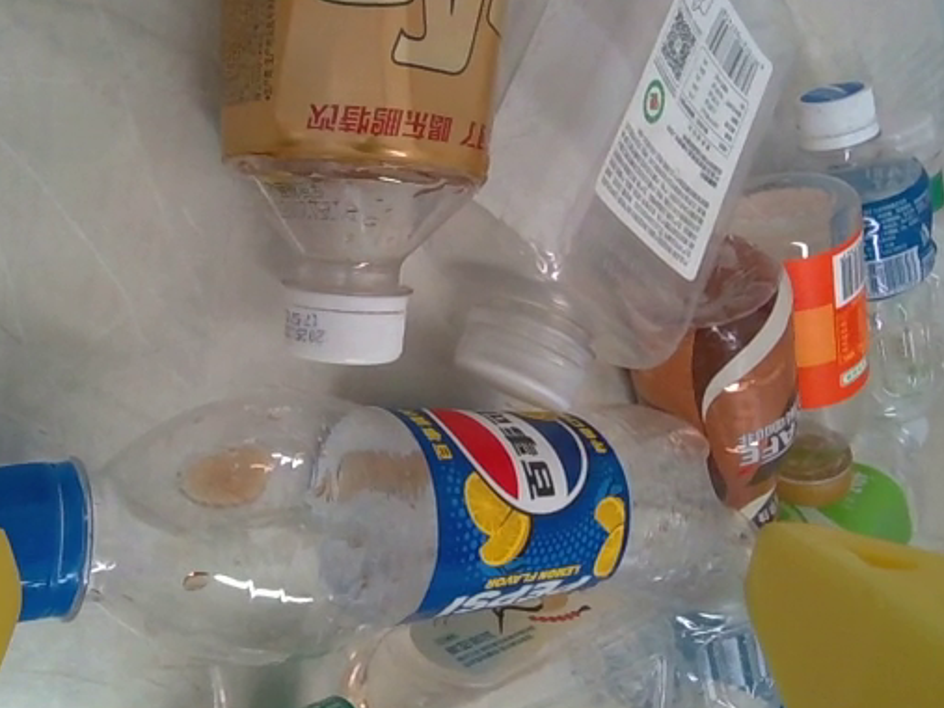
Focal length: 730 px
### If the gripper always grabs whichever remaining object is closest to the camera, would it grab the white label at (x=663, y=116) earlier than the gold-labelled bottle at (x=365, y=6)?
no

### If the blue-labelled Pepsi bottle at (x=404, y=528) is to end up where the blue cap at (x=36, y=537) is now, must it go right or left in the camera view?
left

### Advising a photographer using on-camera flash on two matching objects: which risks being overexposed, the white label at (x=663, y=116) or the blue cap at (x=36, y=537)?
the blue cap

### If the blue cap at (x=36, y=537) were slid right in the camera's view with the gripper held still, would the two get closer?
yes

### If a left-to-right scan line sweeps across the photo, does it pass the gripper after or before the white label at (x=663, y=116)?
before

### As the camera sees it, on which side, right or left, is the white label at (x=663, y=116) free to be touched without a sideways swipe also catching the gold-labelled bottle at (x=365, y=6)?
right

